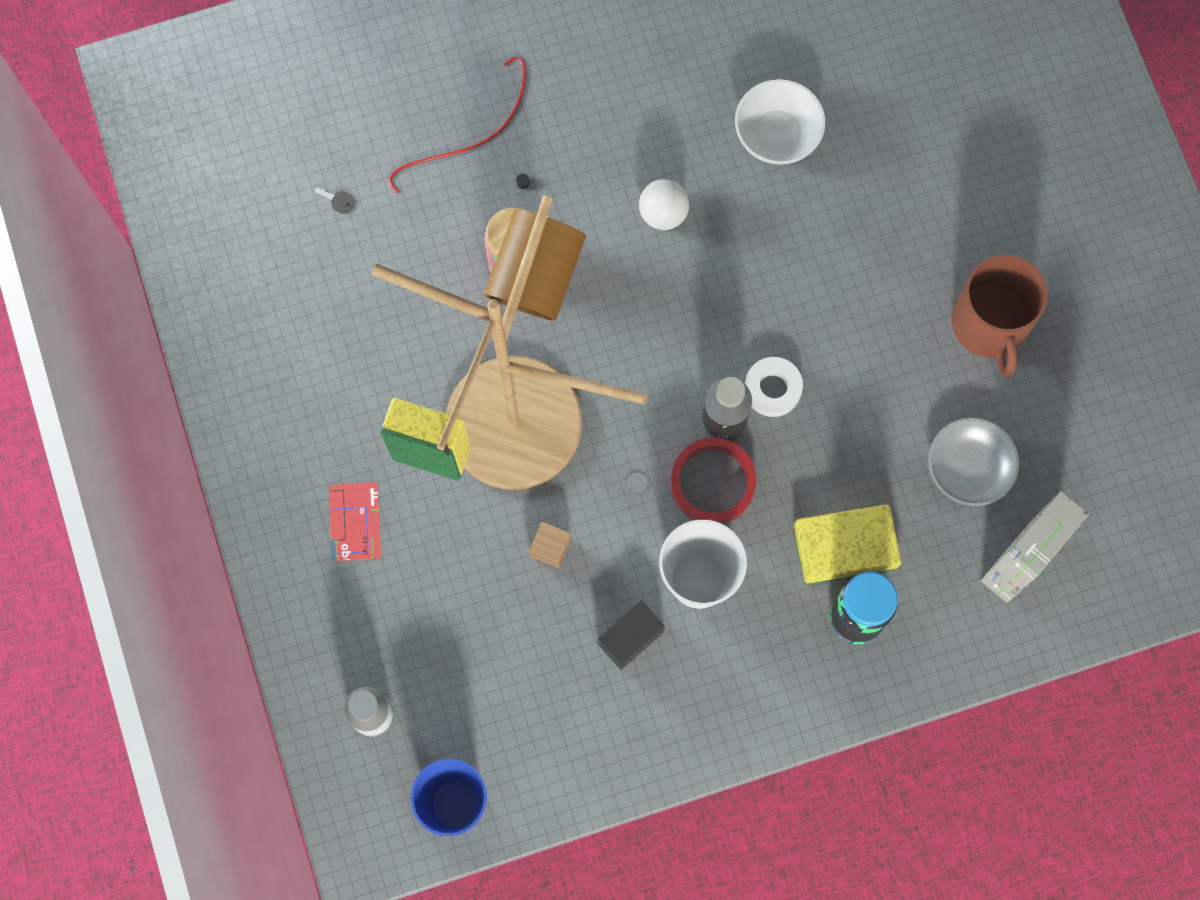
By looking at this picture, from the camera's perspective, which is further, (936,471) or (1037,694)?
(1037,694)

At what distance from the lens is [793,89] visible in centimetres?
236.4

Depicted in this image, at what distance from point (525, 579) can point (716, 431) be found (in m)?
0.26

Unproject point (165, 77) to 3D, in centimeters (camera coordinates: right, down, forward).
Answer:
(-50.6, -43.4, 239.8)

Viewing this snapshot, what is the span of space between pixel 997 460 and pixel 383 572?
688mm

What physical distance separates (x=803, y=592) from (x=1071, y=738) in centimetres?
79.4

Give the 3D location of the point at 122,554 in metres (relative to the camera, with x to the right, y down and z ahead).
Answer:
(-0.494, 0.108, 2.131)

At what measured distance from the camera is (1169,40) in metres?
3.12

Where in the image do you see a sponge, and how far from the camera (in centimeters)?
(422,438), 190.4 centimeters

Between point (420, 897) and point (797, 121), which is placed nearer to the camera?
point (797, 121)

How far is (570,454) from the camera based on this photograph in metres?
2.27

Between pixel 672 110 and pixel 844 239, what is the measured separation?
25.1 cm

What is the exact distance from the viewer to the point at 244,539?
2.27 metres

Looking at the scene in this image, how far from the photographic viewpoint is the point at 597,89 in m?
2.39

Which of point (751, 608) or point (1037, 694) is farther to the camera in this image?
point (1037, 694)

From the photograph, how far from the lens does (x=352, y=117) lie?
7.826 ft

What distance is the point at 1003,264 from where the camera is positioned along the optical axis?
2260 mm

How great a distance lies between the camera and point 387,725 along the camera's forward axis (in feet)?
7.19
